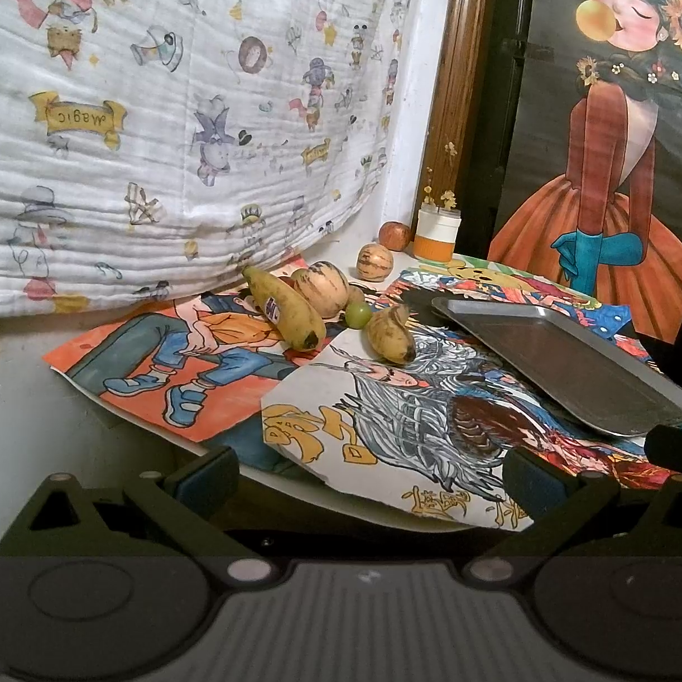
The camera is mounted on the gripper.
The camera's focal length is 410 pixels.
**Question:** Which side of the spotted banana @ (389, 335) needs a block so the yellow banana @ (286, 311) can't slide sideways into it, right or left, from the camera's view?
**Answer:** left

**Question:** To push the yellow banana @ (286, 311) toward the spotted banana @ (389, 335), which side of the yellow banana @ (286, 311) does my hand go on, right or left, from the camera's view?
**Answer:** left

